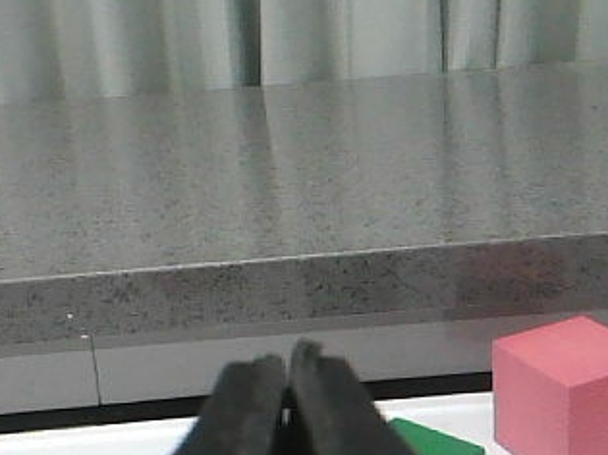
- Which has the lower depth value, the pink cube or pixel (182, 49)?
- the pink cube
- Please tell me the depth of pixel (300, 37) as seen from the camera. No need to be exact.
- 1.12 meters
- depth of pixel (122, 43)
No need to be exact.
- 1.09 meters
